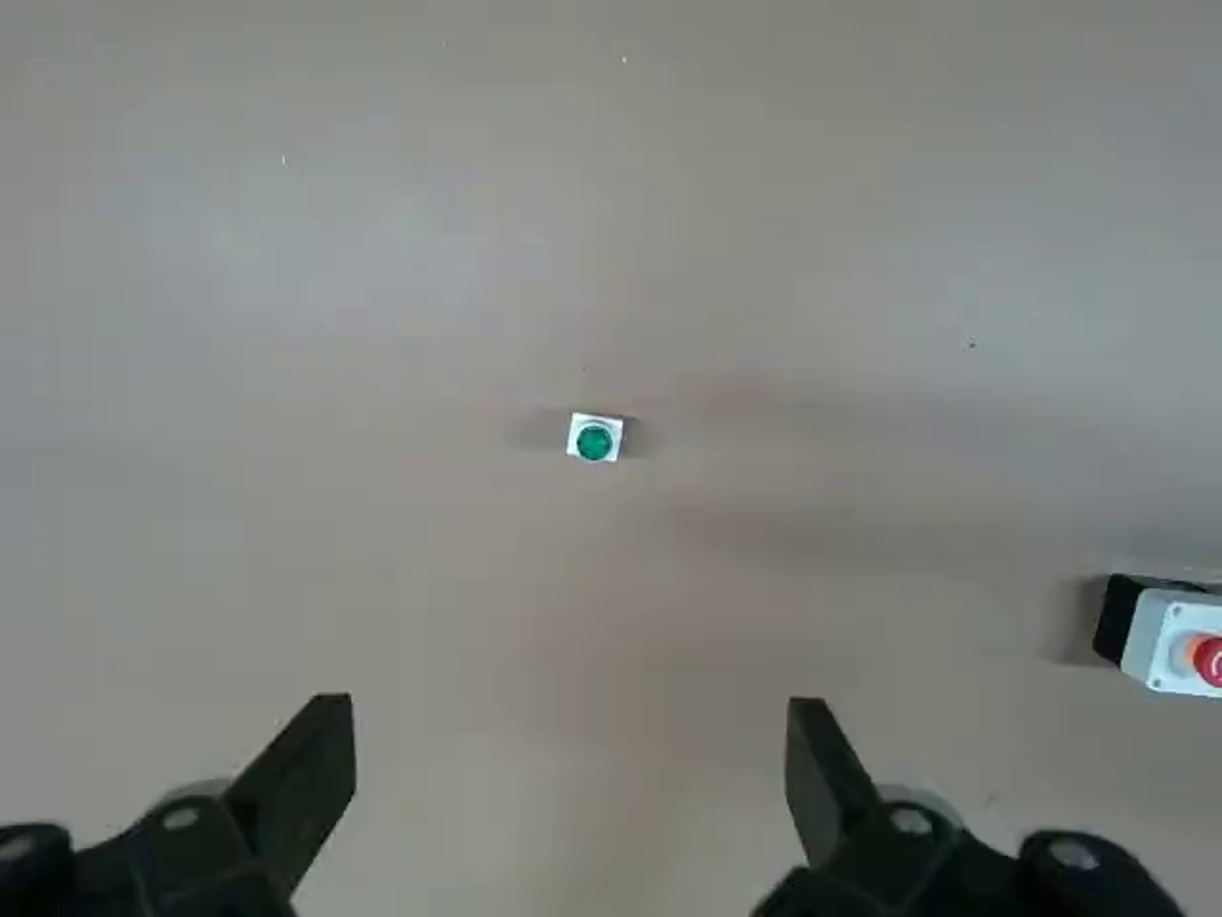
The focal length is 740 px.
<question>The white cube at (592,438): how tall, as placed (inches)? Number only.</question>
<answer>3.0</answer>
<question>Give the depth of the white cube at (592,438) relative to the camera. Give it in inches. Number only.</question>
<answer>20.0</answer>
